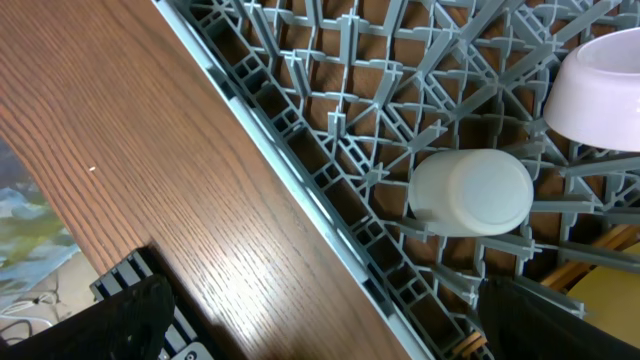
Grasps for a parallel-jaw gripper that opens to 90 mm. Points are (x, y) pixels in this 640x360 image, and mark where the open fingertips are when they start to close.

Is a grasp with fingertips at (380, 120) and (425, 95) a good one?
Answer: No

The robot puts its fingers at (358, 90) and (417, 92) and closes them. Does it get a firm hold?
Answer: Yes

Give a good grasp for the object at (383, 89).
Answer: [[367, 70], [404, 107]]

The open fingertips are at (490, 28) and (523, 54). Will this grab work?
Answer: No

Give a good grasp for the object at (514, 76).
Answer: [[514, 50], [534, 81]]

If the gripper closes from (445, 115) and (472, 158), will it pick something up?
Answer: No

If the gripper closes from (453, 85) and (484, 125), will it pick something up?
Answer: Yes

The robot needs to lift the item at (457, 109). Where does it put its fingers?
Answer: [[459, 89], [481, 119]]

